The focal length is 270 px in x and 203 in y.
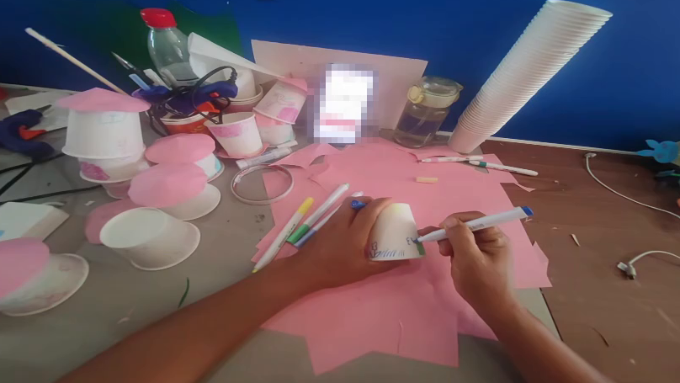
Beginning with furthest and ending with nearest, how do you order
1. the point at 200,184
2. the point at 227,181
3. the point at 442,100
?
the point at 227,181
the point at 442,100
the point at 200,184

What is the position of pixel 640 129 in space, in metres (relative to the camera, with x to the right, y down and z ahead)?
(0.549, -0.147, 0.426)

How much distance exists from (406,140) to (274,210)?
273 millimetres

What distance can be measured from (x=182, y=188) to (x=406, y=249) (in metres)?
0.254

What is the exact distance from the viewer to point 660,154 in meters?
0.447

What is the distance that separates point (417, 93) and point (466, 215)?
0.231 metres

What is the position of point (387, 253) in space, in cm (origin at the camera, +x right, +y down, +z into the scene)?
(5.0, 8.2, 29.5)

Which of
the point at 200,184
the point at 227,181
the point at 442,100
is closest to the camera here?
the point at 200,184

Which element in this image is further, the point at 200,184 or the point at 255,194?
the point at 255,194

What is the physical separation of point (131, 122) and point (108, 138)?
32 millimetres

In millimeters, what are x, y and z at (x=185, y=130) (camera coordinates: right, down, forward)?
(-214, -115, 377)

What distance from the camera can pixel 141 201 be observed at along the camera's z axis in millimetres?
310

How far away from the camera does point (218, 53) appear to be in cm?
32.8

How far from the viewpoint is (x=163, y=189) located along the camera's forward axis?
1.025 feet

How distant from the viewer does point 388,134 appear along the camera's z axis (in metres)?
0.489

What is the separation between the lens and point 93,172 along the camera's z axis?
1.078 feet

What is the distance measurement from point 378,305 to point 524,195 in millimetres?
312

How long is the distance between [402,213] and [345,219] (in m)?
0.064

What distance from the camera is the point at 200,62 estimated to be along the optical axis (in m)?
0.335

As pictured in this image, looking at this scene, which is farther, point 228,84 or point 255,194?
point 255,194

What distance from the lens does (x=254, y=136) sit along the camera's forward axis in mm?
398

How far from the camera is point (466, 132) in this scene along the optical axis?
420 mm
